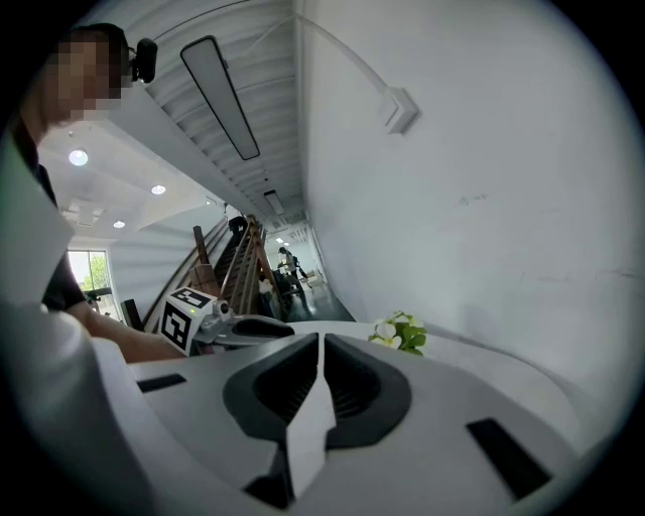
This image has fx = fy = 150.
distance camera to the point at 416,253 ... 0.437 metres
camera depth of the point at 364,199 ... 0.663 metres
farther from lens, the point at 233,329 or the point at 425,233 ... the point at 425,233
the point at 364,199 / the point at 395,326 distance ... 0.574 metres
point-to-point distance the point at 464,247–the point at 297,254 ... 3.822 metres
